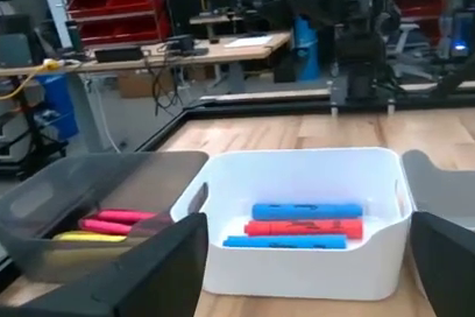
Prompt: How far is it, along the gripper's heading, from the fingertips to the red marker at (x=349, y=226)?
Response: 23.3 centimetres

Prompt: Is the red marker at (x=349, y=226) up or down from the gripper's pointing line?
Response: Down

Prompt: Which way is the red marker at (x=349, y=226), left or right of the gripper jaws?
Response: Right

